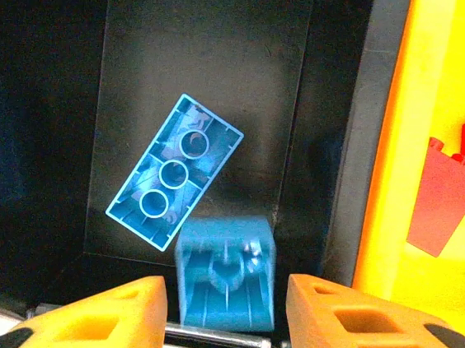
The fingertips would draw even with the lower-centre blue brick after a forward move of 1.3 in.
